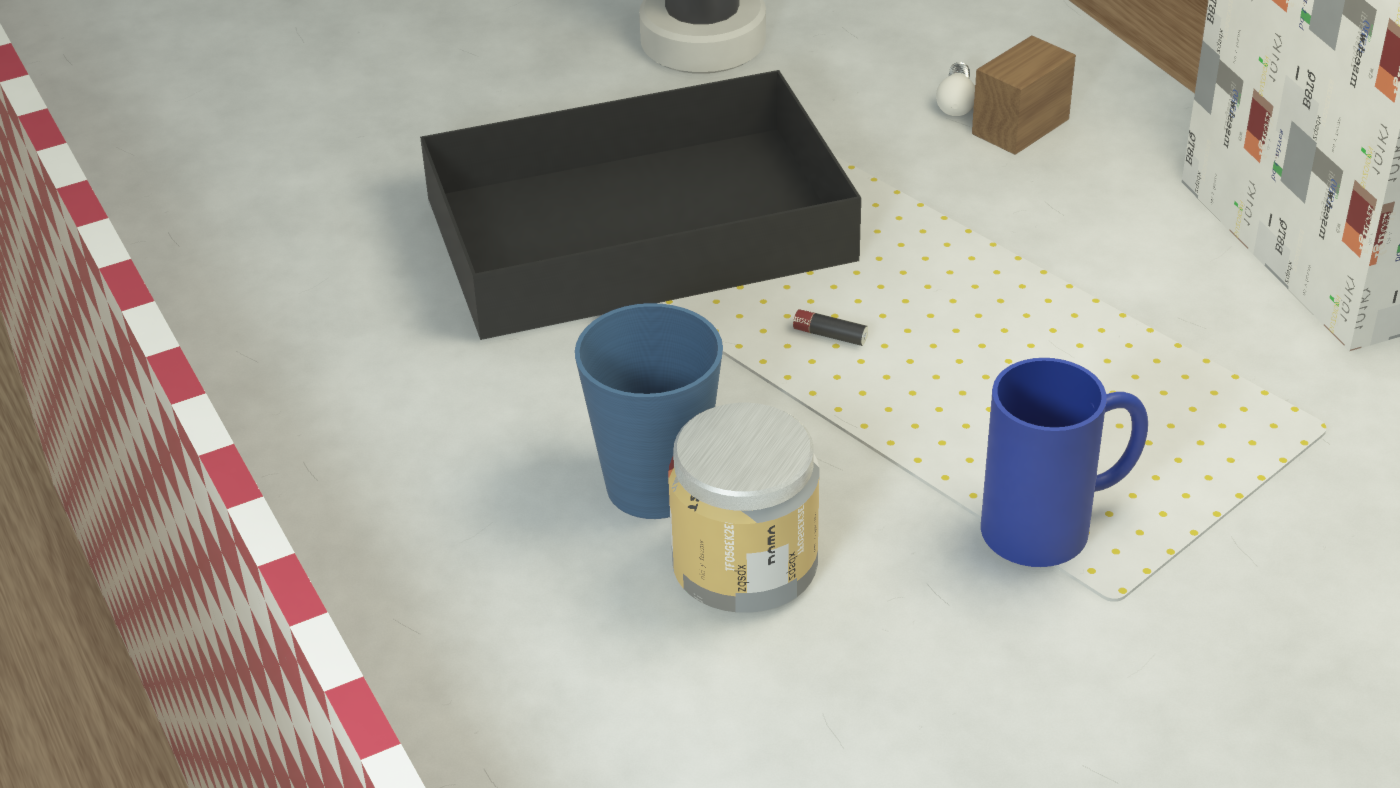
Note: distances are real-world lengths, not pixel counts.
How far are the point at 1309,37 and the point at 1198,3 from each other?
174.0 cm

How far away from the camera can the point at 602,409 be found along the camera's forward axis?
126.3cm

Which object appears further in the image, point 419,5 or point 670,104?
point 419,5

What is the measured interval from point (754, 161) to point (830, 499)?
1.220 feet

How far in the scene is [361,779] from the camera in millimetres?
999

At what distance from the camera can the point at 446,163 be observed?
1.572 metres

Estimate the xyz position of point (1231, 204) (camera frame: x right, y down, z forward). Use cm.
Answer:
(38.3, -13.7, 152.6)

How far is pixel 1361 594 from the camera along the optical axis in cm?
125.9

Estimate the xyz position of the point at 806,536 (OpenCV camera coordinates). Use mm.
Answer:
(62, 83, 1236)

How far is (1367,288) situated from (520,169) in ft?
2.023

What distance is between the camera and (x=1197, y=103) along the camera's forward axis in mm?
1535

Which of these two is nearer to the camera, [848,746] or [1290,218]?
[848,746]

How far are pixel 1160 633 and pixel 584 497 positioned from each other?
0.365m

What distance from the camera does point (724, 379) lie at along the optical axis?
4.672 feet

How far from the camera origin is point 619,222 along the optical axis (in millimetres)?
1554

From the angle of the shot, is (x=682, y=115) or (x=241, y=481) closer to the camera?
(x=241, y=481)

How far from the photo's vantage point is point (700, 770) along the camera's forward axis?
116.9cm
